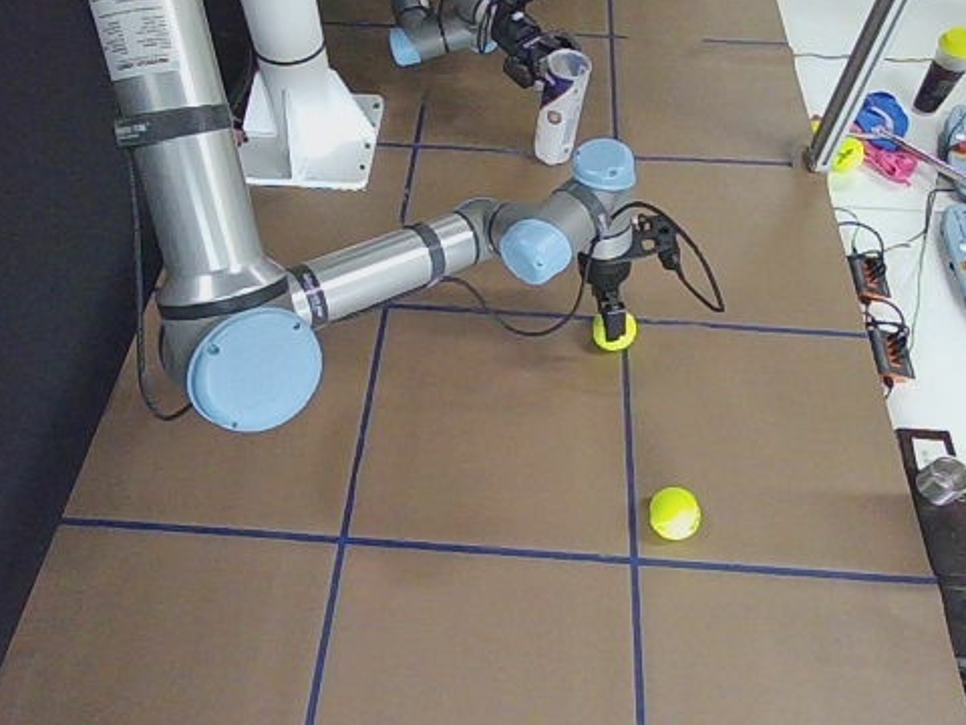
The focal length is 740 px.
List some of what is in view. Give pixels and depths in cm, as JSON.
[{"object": "dark bottle yellow lid", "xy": [956, 47], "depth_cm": 156.1}, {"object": "small metal cup", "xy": [940, 480], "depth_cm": 108.3}]
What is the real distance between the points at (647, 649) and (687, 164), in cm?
91.2
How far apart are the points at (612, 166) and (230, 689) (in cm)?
79.4
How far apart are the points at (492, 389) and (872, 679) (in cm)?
62.8
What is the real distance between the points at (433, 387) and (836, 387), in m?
0.629
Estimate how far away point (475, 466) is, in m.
1.089
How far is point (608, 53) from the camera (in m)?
1.668
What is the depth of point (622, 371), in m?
1.181
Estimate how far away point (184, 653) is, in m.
0.941
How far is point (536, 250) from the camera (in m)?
0.869
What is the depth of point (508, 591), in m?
0.985
